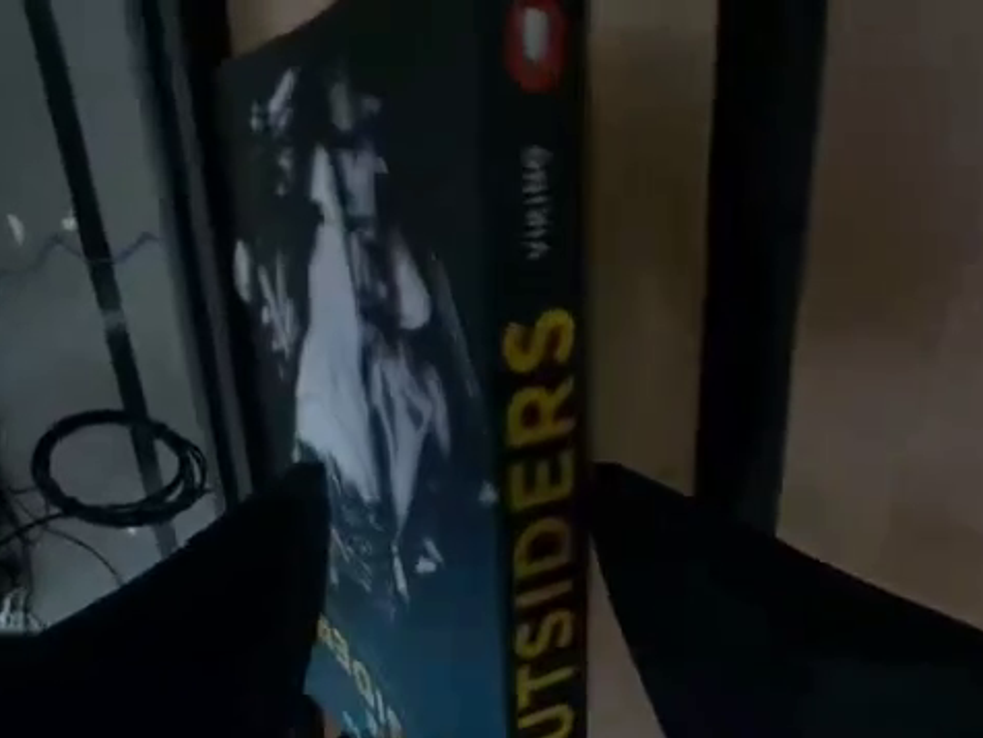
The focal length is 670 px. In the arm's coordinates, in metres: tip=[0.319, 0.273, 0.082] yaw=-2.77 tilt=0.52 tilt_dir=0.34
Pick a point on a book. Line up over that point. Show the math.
Book: pixel (411, 352)
Spot straight below the gripper: (457, 495)
Error right in the image ≈ -0.002 m
Error up in the image ≈ 0.027 m
Image right, in the arm's axes = (cos(yaw), sin(yaw)) = (cos(-2.77), sin(-2.77)) = (-0.932, -0.363)
Image up, in the arm's axes = (-sin(yaw), cos(yaw)) = (0.363, -0.932)
Move = error right * image right + error up * image up = -0.002 * (-0.932, -0.363) + 0.027 * (0.363, -0.932) = (0.012, -0.024) m
Goal = tip + move = (0.319, 0.273) + (0.012, -0.024) = (0.331, 0.249) m
Distance to move = sqrt(0.012^2 + (-0.024)^2) = 0.027 m
Lined up already (within 0.02 m)? 0.027 >= 0.02, so no
